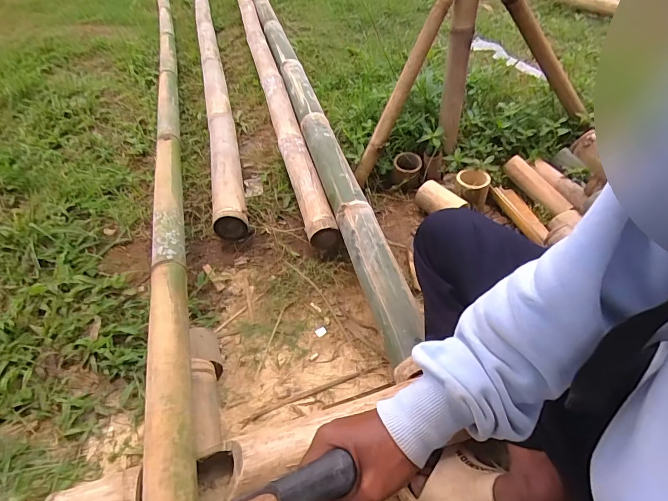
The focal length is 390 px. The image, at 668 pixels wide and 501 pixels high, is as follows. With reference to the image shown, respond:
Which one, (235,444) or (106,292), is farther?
(106,292)

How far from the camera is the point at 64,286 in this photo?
0.84 meters

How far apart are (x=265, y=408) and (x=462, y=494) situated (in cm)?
32.6

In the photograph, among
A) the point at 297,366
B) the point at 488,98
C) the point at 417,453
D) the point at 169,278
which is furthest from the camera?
the point at 488,98

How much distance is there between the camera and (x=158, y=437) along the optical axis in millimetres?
445

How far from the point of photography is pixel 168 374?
0.51 metres

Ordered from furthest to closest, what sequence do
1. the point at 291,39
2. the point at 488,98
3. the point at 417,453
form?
1. the point at 291,39
2. the point at 488,98
3. the point at 417,453

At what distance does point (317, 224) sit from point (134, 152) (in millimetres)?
680

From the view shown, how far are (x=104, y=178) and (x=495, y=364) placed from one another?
112.0cm

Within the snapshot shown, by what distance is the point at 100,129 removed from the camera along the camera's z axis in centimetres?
121.7

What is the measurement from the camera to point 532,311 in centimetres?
29.4

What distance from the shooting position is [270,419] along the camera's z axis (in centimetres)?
65.0

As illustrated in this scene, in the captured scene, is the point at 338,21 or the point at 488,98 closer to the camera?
the point at 488,98

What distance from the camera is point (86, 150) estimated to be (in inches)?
44.93

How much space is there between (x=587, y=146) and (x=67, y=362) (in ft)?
3.87

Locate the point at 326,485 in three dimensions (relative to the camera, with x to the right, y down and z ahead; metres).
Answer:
(-0.006, 0.190, 0.315)

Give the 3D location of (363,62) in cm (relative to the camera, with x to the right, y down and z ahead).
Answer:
(10.3, -65.9, 137.1)

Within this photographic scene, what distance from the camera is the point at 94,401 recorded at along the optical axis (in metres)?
0.68

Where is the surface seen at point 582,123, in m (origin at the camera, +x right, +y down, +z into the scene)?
(0.651, -0.334, 1.025)

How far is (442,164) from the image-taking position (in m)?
1.06

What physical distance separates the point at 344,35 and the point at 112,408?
156.7cm

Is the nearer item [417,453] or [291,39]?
[417,453]

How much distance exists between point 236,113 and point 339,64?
1.434 feet
